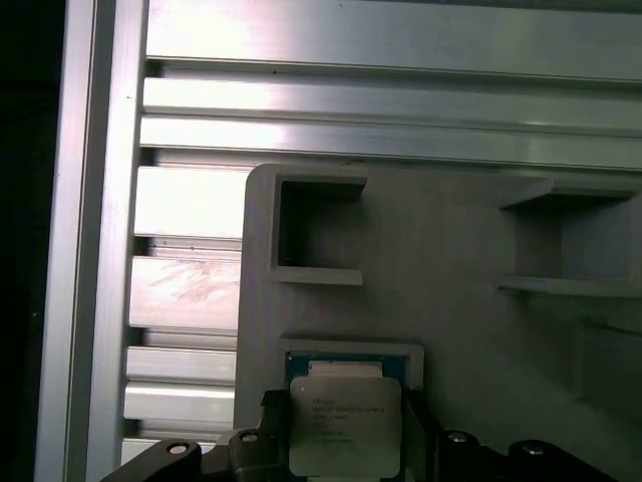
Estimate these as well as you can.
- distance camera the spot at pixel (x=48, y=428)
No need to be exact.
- 17 cm
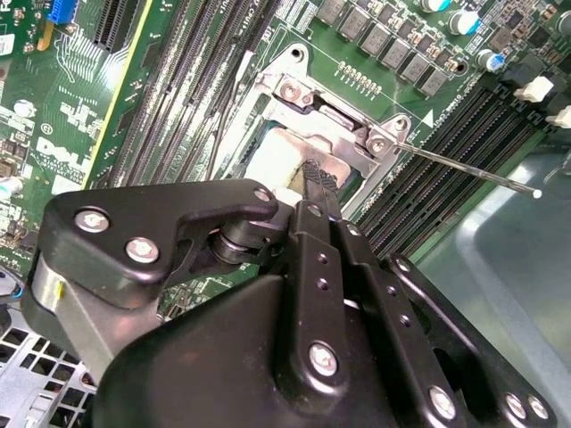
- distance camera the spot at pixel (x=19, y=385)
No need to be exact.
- 22 cm
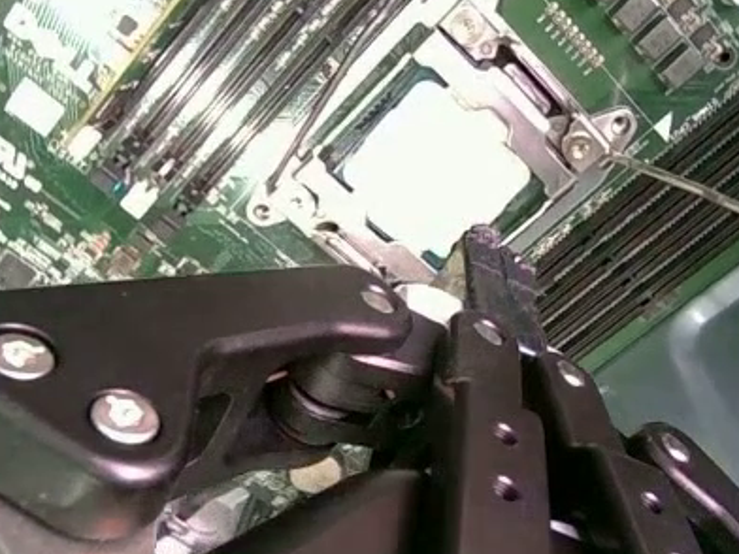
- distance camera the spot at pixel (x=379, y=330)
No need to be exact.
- 11 cm
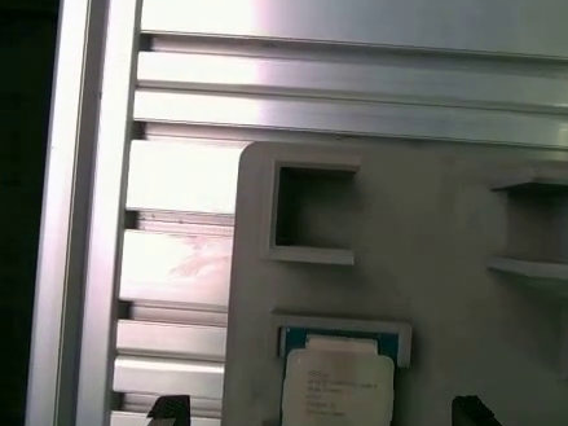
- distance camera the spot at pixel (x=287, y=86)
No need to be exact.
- 23 cm
